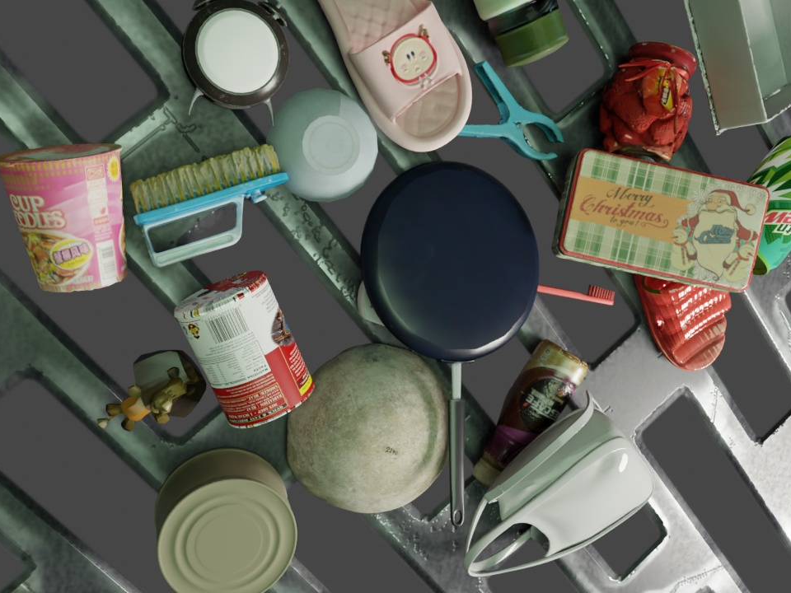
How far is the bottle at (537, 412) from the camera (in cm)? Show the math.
Opposite edges: (568, 351), (482, 483)
Actual span ≈ 16.9 cm
Span in the image = √((568 - 482)² + (483 - 351)²) = 158 px
Focal length ≈ 760 px
Depth = focal length × actual span / span in the image = 760 × 16.9 / 158 = 81.3 cm
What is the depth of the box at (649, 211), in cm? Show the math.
Opposite edges: (561, 200), (759, 242)
Actual span ≈ 21.0 cm
Span in the image = √((759 - 561)² + (242 - 200)²) = 202 px
Depth = focal length × actual span / span in the image = 760 × 21.0 / 202 = 79.0 cm
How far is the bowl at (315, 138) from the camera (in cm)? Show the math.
Opposite edges: (322, 88), (322, 202)
Actual span ≈ 10.5 cm
Span in the image = 202 - 88 = 114 px
Depth = focal length × actual span / span in the image = 760 × 10.5 / 114 = 70.0 cm
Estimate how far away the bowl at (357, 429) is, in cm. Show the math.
Opposite edges: (367, 343), (367, 513)
Actual span ≈ 16.9 cm
Span in the image = 513 - 343 = 170 px
Depth = focal length × actual span / span in the image = 760 × 16.9 / 170 = 75.6 cm
